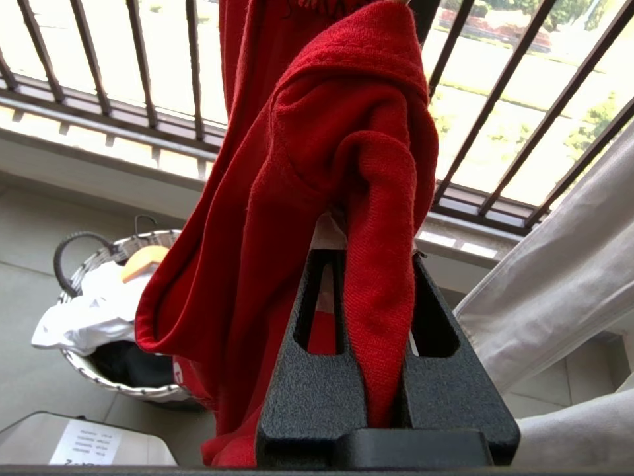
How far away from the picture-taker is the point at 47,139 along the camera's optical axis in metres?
1.12

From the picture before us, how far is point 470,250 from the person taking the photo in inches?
43.78

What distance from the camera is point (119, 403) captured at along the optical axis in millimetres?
1031

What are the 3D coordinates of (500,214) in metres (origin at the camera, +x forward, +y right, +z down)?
(1.123, 0.486, -0.062)

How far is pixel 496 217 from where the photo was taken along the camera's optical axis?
3.665 ft

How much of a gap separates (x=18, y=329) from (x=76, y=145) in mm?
494

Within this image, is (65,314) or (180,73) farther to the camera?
(180,73)

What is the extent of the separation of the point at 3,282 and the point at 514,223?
54.15 inches

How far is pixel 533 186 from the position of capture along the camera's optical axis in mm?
1079

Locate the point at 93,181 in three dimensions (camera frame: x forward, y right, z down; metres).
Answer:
(1.226, -0.633, -0.160)

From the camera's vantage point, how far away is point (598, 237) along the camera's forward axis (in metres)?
0.56

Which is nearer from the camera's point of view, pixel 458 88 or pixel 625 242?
pixel 625 242

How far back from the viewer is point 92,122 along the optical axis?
1.14 metres

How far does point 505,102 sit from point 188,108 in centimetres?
76.0

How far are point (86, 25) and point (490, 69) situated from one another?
86.5cm

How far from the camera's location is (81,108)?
112.7cm

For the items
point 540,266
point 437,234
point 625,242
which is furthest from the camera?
point 437,234

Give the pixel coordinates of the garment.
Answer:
[321,131]
